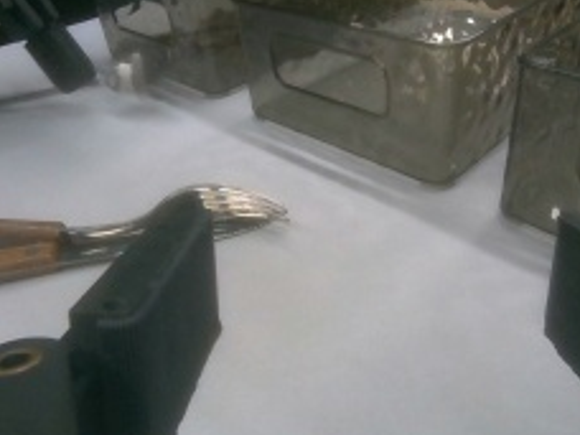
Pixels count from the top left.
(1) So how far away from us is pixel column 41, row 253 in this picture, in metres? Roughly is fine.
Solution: Around 0.26 metres
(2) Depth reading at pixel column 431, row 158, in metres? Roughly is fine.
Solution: Around 0.27 metres
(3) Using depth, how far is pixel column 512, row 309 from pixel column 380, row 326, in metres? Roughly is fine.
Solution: Around 0.05 metres
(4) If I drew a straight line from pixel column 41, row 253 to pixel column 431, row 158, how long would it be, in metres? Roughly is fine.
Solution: Around 0.19 metres
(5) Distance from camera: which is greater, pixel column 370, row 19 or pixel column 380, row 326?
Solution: Pixel column 370, row 19
